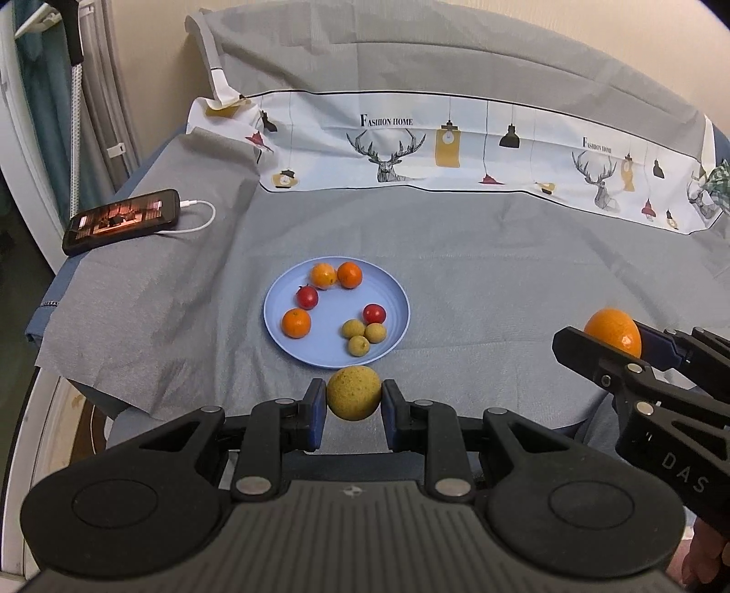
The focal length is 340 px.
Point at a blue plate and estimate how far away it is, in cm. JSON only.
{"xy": [323, 349], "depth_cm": 42.9}
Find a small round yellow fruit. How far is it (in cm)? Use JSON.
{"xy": [353, 387], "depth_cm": 13.6}
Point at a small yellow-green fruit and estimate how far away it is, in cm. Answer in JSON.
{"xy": [353, 328], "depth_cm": 43.1}
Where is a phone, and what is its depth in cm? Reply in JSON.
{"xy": [150, 213], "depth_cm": 34.5}
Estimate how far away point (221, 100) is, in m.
0.507
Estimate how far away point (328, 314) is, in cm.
46.8
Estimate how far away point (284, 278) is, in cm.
48.4
